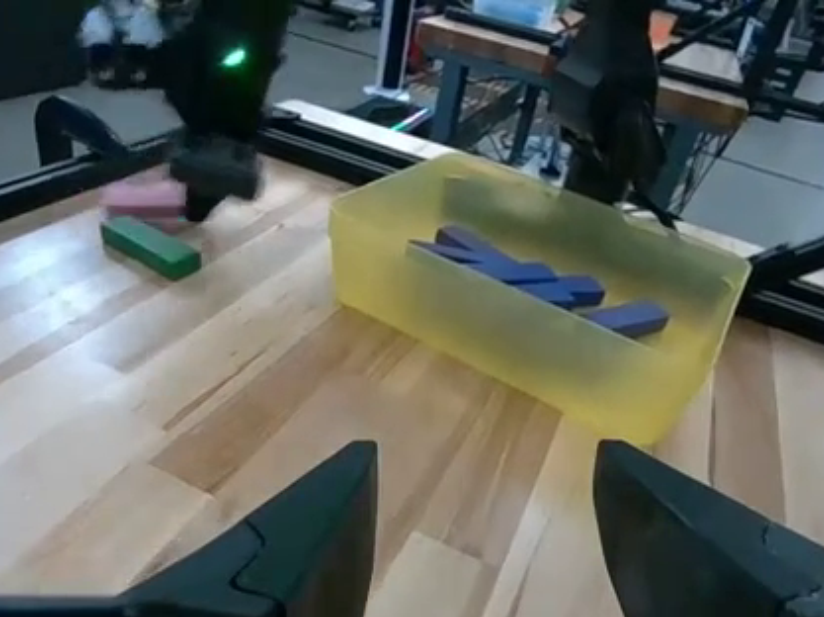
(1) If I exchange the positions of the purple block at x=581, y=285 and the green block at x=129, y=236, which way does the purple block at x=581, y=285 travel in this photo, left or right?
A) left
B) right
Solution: A)
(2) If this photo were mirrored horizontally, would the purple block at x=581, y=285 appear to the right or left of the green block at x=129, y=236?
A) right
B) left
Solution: B)
